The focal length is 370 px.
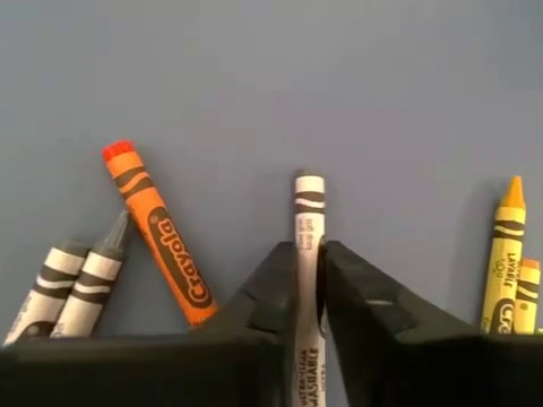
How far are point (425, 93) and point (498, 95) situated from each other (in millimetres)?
32

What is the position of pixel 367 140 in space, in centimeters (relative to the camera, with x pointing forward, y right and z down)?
(12.2, 3.2, -2.1)

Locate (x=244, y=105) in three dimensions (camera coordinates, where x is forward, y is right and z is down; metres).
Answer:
(0.114, -0.008, -0.030)

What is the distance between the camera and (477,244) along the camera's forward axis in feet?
0.42

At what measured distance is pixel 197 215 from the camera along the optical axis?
106 millimetres

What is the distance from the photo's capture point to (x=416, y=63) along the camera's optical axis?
0.13m

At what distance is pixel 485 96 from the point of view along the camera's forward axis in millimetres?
137

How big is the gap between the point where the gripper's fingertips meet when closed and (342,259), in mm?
20

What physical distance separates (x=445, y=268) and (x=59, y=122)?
12.7cm

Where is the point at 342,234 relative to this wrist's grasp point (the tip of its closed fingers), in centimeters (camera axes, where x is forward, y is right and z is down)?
(0.7, 1.2, -0.9)

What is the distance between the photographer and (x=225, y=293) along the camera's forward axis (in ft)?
0.34

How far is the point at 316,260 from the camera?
0.10 meters

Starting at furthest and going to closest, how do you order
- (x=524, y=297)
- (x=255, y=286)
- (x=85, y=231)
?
(x=524, y=297) → (x=85, y=231) → (x=255, y=286)

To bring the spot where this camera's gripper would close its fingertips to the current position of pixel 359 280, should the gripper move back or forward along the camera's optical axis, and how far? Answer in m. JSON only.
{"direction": "back", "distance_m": 0.031}

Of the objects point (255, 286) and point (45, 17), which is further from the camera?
point (45, 17)

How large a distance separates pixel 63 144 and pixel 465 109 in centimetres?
13.3

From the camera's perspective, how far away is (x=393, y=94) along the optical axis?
0.13 metres

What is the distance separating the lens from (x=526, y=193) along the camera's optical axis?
5.34 inches

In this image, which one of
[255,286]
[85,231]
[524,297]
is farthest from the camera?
[524,297]

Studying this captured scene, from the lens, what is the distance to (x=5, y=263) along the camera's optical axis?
0.09 meters

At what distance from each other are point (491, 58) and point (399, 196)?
2.77 inches

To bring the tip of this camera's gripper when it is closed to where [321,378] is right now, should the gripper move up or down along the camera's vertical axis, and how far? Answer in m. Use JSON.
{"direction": "down", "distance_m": 0.029}

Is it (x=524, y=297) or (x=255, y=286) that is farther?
(x=524, y=297)

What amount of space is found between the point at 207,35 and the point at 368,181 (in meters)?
0.07

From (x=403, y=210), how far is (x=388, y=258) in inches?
0.66

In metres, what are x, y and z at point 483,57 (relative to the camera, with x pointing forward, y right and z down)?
(0.140, 0.081, -0.056)
